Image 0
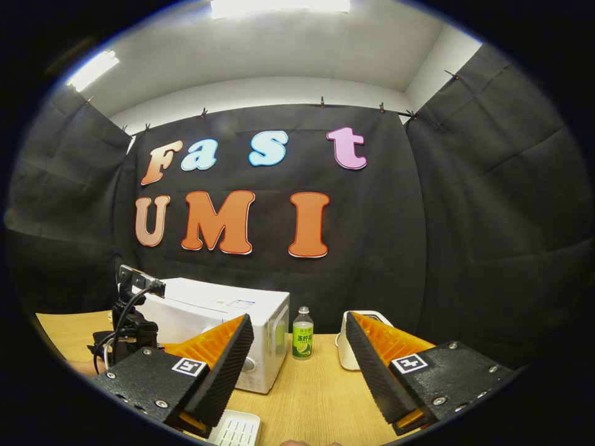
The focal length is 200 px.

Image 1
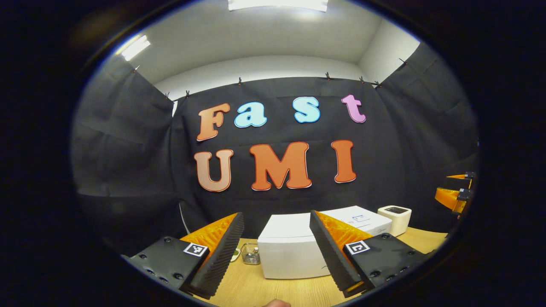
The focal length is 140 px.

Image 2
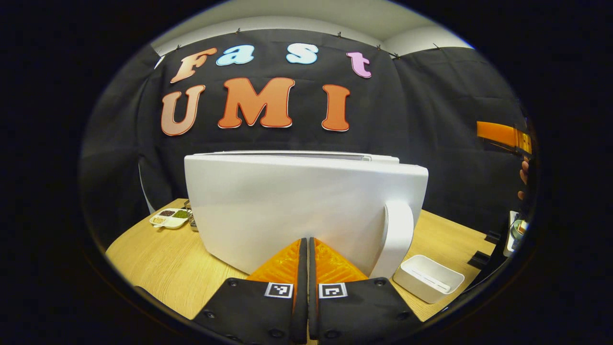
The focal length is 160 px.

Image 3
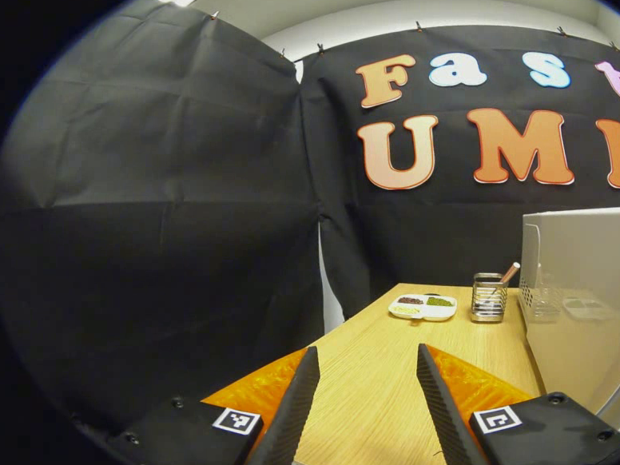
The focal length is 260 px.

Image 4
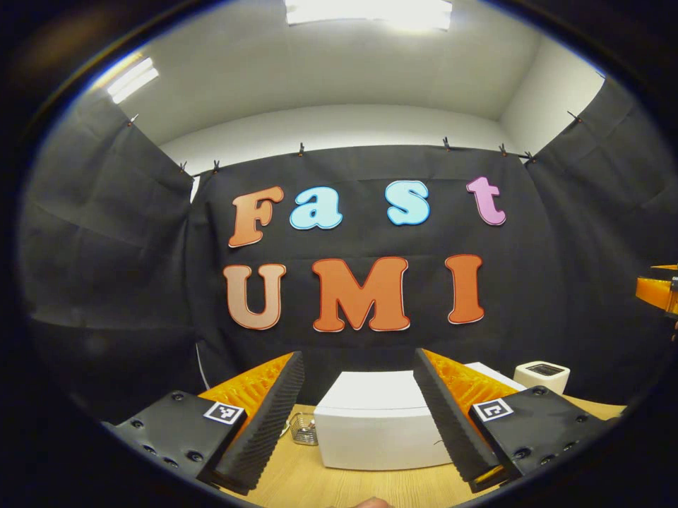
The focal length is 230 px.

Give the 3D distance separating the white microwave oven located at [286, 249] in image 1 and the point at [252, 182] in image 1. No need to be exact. approx. 551 mm
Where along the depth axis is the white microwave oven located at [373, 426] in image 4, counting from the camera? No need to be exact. approx. 304 mm
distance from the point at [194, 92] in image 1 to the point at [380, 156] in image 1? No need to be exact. approx. 1784 mm
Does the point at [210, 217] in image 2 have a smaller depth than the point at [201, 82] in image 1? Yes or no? yes
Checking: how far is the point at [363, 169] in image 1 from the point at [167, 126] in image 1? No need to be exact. approx. 1517 mm
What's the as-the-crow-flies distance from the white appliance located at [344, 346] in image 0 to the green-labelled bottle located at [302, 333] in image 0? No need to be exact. approx. 133 mm
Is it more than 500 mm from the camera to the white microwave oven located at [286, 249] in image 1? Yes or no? no
